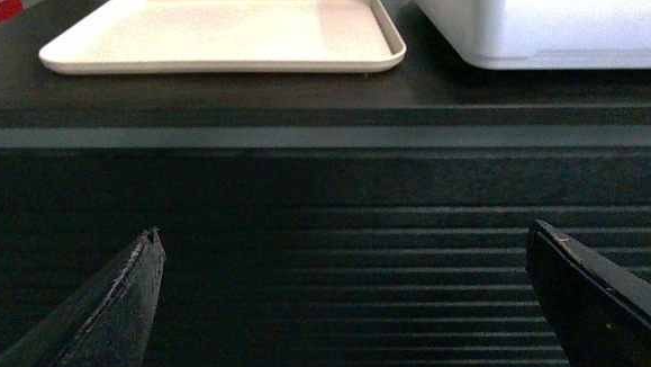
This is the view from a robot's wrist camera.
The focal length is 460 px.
the beige tray at (225, 28) separation from fingertips (centimetres): 40
